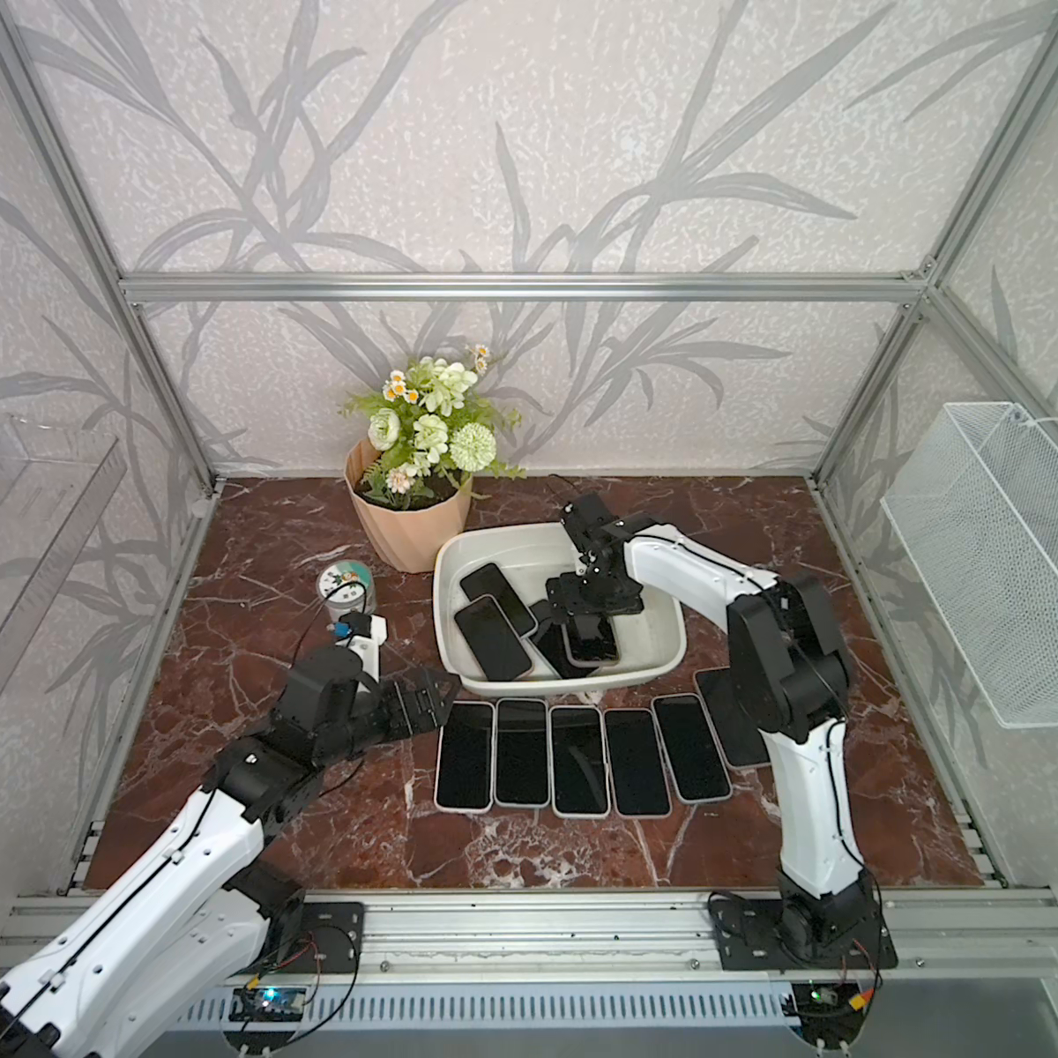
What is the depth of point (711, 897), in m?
0.761
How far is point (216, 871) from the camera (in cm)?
50.8
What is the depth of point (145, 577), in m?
1.075
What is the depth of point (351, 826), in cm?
83.4
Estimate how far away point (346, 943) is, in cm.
74.0
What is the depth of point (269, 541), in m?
1.134
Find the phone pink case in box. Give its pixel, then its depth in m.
(629, 739), 0.896 m
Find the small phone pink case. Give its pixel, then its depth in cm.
(601, 655), 94.9 cm
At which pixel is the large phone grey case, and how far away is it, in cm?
(688, 740), 89.6 cm
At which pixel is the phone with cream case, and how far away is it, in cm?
(574, 726), 92.9 cm
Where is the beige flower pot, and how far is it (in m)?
(420, 539), 0.988 m
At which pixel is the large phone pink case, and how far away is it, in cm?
(498, 652), 96.6 cm
